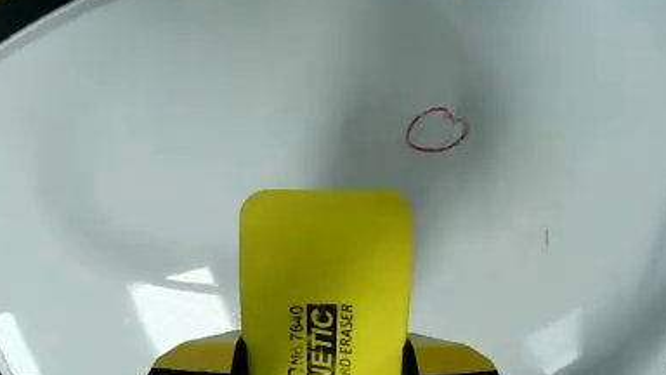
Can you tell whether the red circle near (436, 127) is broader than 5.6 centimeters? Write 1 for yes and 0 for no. 0
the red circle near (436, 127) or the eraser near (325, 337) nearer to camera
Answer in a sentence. Of the eraser near (325, 337) and the red circle near (436, 127), the one nearer the lens is the eraser.
